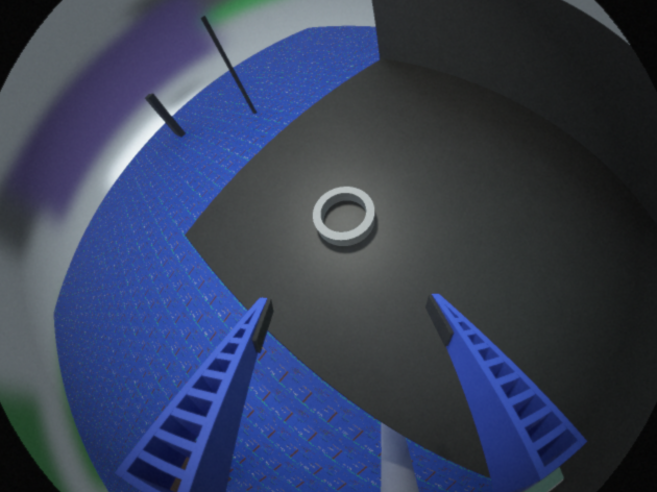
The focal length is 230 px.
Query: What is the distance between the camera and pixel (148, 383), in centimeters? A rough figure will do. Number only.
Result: 114
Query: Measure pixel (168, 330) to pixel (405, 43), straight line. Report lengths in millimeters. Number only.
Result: 2084
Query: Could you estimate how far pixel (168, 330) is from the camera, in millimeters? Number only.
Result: 1279
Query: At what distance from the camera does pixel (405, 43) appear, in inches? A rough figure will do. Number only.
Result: 21
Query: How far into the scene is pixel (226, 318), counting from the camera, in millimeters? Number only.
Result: 1229
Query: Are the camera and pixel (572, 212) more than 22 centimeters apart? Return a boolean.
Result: True
